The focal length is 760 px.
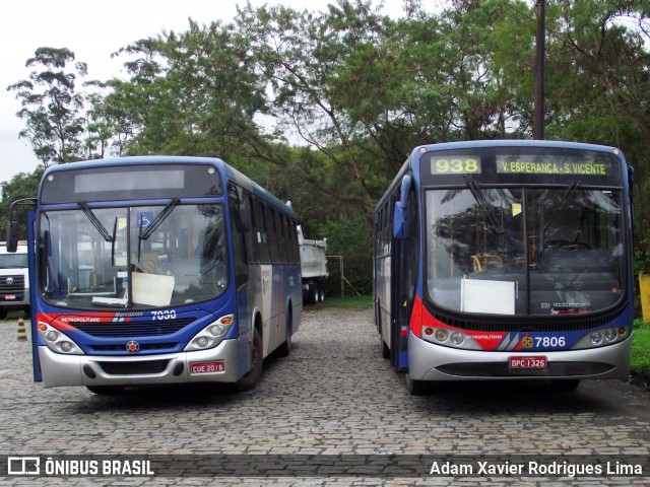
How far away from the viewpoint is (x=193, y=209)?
351 inches

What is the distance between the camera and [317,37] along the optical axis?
2733 centimetres

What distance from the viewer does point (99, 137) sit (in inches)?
1874

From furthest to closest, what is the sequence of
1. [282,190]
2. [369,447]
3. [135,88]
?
[135,88]
[282,190]
[369,447]

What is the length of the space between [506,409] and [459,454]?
7.64 feet

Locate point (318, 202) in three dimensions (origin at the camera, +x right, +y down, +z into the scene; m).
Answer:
(-0.26, -1.65, 30.50)

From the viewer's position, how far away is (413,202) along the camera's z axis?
867 cm

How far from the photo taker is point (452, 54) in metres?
22.8

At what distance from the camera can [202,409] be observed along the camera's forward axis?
9062mm

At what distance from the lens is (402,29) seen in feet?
81.8

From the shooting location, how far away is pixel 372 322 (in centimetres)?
2270

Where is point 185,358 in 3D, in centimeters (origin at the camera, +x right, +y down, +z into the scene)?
(-156, 129, 852)

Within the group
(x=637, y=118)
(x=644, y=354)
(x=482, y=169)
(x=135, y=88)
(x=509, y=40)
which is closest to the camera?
(x=482, y=169)

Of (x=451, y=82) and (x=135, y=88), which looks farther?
(x=135, y=88)

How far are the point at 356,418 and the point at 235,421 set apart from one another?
1319 millimetres

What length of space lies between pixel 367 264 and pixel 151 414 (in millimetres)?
26376

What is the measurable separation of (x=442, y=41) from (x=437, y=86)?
1.60 meters

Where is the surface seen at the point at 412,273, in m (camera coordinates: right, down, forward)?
(1.00, 0.34, 8.62)

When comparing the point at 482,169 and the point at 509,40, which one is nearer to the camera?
the point at 482,169

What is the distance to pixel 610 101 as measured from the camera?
14820mm

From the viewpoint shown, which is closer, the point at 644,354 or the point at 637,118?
the point at 644,354

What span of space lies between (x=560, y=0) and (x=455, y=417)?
34.8 feet

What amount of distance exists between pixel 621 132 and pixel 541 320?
900 cm
